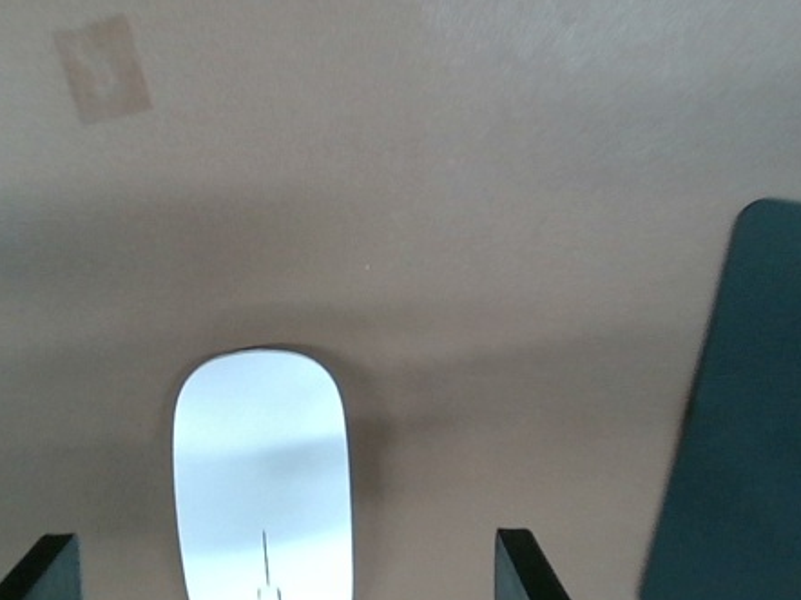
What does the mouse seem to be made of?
It seems to be made of smooth plastic.
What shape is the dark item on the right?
The part in view looks like a rectangle with a rounded corner.
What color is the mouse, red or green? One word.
White
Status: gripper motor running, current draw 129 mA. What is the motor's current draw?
The motor's current draw is 129 mA.
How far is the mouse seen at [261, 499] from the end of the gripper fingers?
Roughly 7.0 centimetres
